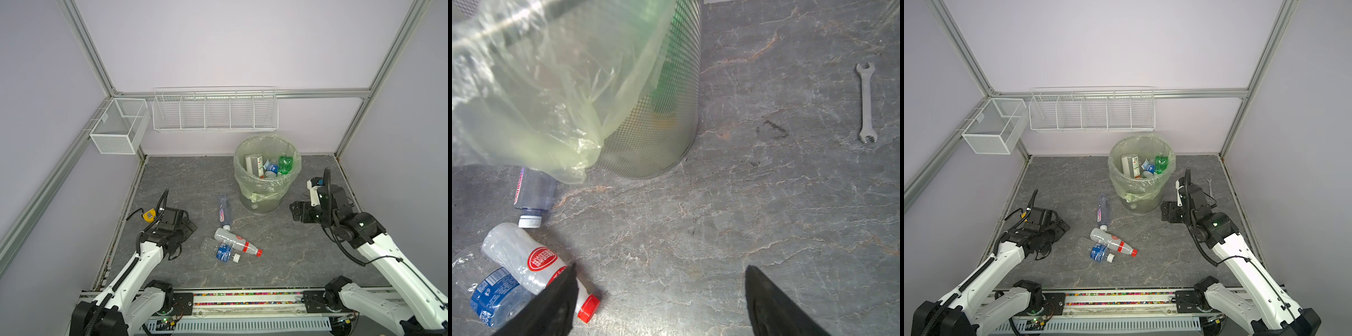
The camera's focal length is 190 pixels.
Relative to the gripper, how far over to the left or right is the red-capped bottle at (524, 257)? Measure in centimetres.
Left 20.3 centimeters.
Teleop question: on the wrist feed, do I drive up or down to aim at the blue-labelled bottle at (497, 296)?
Down.
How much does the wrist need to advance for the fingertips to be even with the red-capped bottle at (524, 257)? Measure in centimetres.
14.5 centimeters.
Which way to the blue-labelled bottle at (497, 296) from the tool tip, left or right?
Left.
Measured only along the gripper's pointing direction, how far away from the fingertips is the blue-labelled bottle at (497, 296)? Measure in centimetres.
11.2 centimeters.
